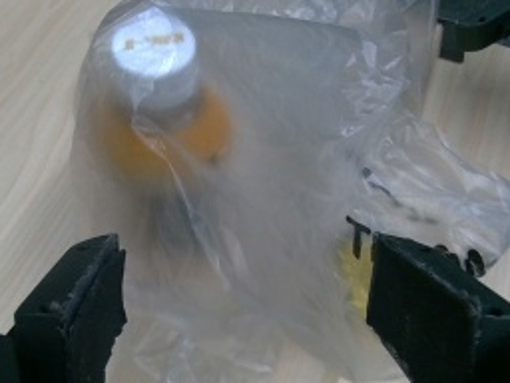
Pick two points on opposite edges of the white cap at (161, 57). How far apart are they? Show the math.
Real span ≈ 2.7 cm
Edges: (115, 63), (195, 54)
Span in the image = √((195 − 115)² + (63 − 54)²) = 81 px
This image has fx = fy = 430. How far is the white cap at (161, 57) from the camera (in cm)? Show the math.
Distance = focal length × real span / span in the image = 430 × 2.7 / 81 = 14.3 cm
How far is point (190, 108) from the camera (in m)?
0.162
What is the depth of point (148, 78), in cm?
14.6
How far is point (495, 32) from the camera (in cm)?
23.0
